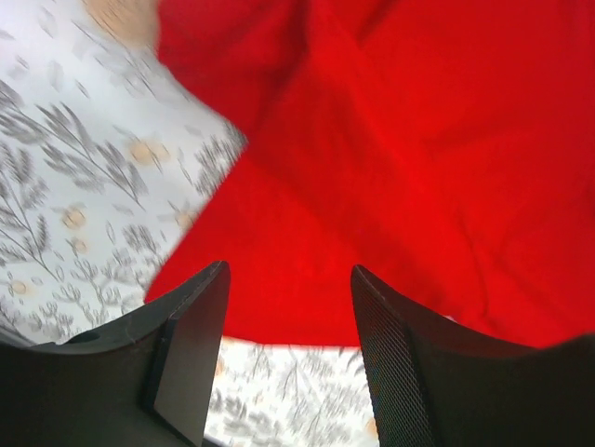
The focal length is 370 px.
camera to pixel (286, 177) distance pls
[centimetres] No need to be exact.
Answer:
That's 21cm.
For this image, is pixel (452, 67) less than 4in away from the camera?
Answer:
no
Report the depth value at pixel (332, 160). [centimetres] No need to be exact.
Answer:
21cm or so.
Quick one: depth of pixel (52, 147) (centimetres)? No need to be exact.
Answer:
It's 20cm away.
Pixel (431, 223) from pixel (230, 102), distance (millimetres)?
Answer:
It's about 143mm.
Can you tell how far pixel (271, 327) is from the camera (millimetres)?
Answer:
The depth is 259mm.
